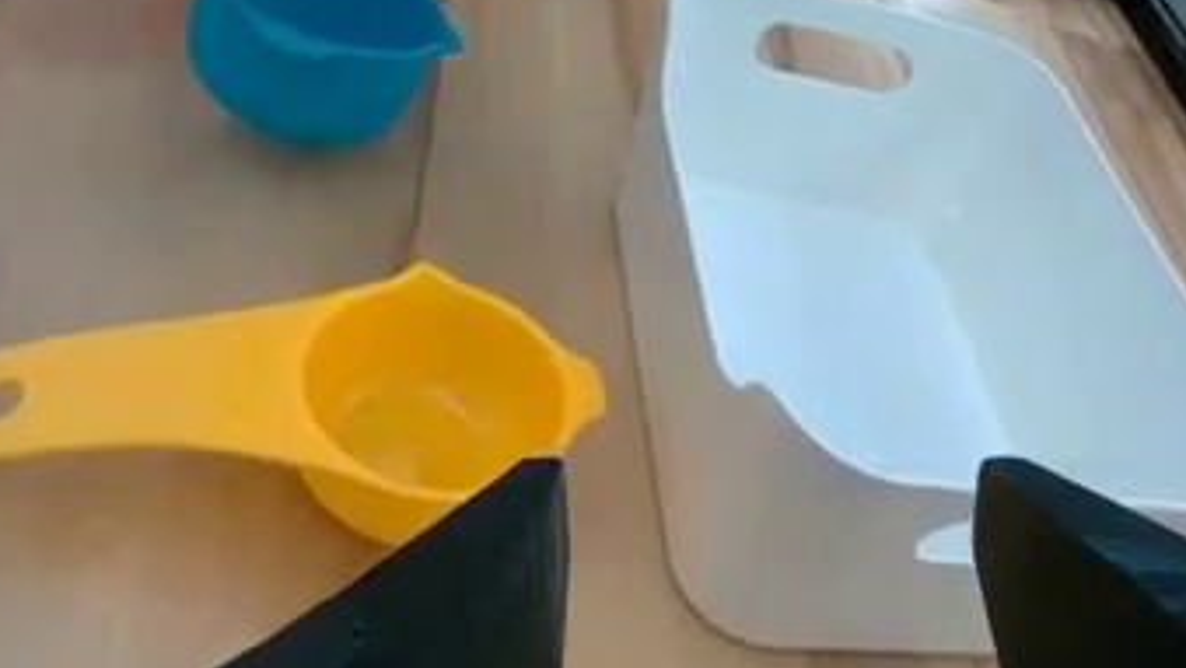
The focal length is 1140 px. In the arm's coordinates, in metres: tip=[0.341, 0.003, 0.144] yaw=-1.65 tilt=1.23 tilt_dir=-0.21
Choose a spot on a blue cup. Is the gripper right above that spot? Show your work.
Blue cup: at (334, 75)
Going straight down, the gripper lands: below the picture
Offset right in the picture ≈ -0.078 m
Offset up in the picture ≈ 0.219 m
Picture right, in the arm's axes = (cos(yaw), sin(yaw)) = (cos(-1.65), sin(-1.65)) = (-0.079, -0.997)
Picture up, in the arm's axes = (-sin(yaw), cos(yaw)) = (0.997, -0.079)
Move = offset right × picture right + offset up × picture up = -0.078 × (-0.079, -0.997) + 0.219 × (0.997, -0.079) = (0.225, 0.060) m
Target = tip + move = (0.341, 0.003) + (0.225, 0.060) = (0.566, 0.063) m
Length of the move = √(0.225² + 0.060²) = 0.233 m
Lined up (within 0.02 m)? 0.233 ≥ 0.02, so no
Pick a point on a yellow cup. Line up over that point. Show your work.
Yellow cup: at (397, 386)
Going straight down, the gripper lands: below the picture
Offset right in the picture ≈ -0.038 m
Offset up in the picture ≈ 0.137 m
Picture right, in the arm's axes = (cos(yaw), sin(yaw)) = (cos(-1.65), sin(-1.65)) = (-0.079, -0.997)
Picture up, in the arm's axes = (-sin(yaw), cos(yaw)) = (0.997, -0.079)
Move = offset right × picture right + offset up × picture up = -0.038 × (-0.079, -0.997) + 0.137 × (0.997, -0.079) = (0.140, 0.027) m
Target = tip + move = (0.341, 0.003) + (0.140, 0.027) = (0.481, 0.030) m
Length of the move = √(0.140² + 0.027²) = 0.143 m
Lined up to begin with (within 0.02 m)? 0.143 ≥ 0.02, so no
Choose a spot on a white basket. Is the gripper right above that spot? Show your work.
White basket: at (911, 299)
Going straight down, the gripper lands: below the picture
Offset right in the picture ≈ 0.131 m
Offset up in the picture ≈ 0.243 m
Picture right, in the arm's axes = (cos(yaw), sin(yaw)) = (cos(-1.65), sin(-1.65)) = (-0.079, -0.997)
Picture up, in the arm's axes = (-sin(yaw), cos(yaw)) = (0.997, -0.079)
Move = offset right × picture right + offset up × picture up = 0.131 × (-0.079, -0.997) + 0.243 × (0.997, -0.079) = (0.232, -0.150) m
Target = tip + move = (0.341, 0.003) + (0.232, -0.150) = (0.573, -0.147) m
Length of the move = √(0.232² + (-0.150)²) = 0.276 m
Lined up (within 0.02 m)? 0.276 ≥ 0.02, so no
